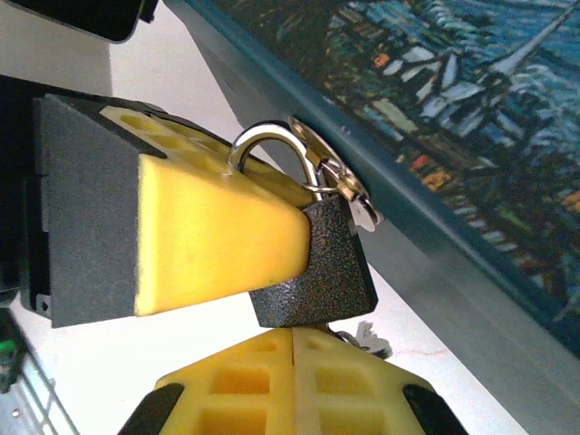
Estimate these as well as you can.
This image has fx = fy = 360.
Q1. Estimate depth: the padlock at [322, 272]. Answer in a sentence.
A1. I'd estimate 82 millimetres.

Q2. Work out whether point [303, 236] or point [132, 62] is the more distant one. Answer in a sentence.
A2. Point [132, 62] is deeper.

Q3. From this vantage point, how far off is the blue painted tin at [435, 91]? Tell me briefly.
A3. Roughly 66 millimetres from the viewpoint.

